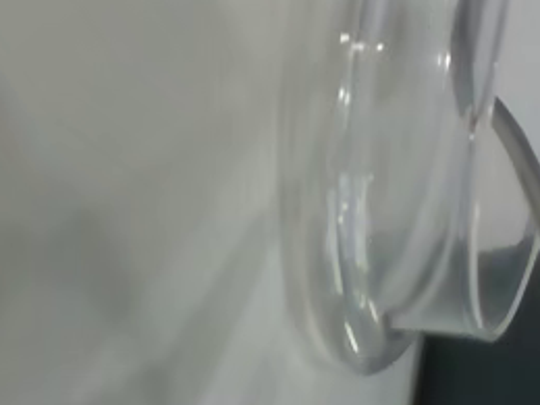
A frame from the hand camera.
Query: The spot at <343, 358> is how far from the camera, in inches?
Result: 9.0 inches
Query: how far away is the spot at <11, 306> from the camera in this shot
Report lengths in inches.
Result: 4.4 inches
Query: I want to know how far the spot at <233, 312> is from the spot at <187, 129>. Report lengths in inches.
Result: 1.4 inches
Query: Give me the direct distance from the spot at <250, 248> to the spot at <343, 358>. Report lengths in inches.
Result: 2.3 inches
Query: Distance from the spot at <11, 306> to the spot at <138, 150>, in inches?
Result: 1.1 inches
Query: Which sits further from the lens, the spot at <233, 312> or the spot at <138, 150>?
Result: the spot at <233, 312>
